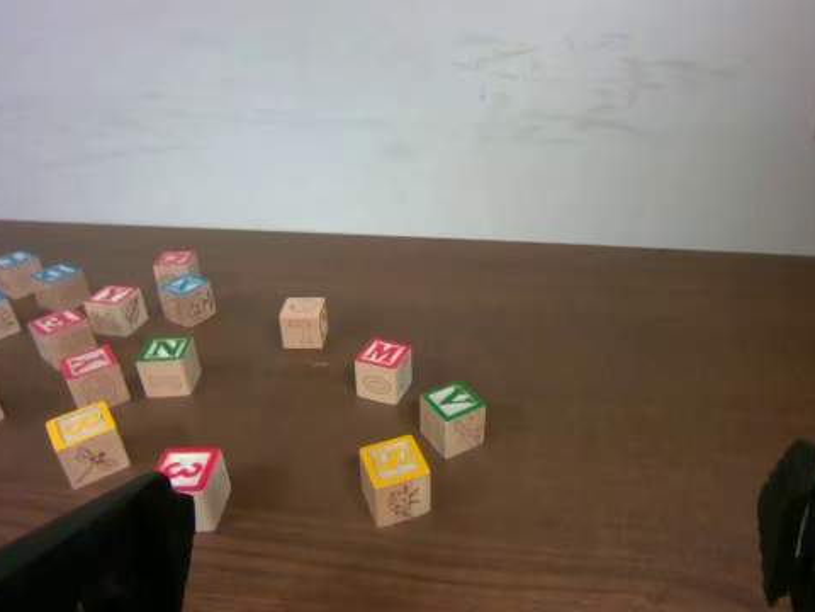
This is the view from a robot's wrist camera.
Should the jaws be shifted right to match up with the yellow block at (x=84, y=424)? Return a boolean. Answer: false
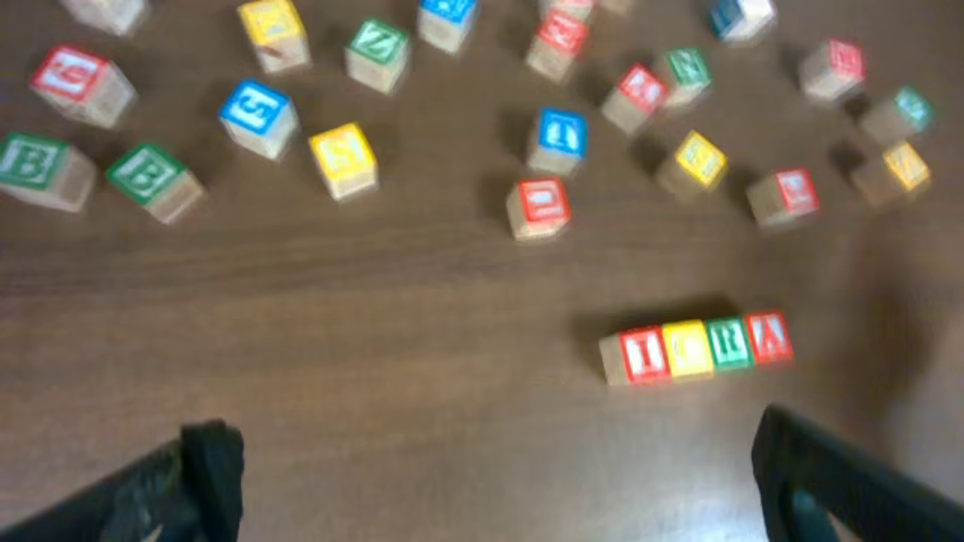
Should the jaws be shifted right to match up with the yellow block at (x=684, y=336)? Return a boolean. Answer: true
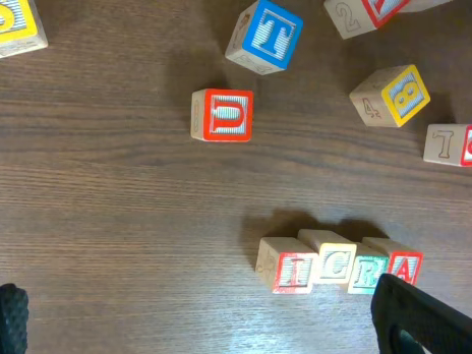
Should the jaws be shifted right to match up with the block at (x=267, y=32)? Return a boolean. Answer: true
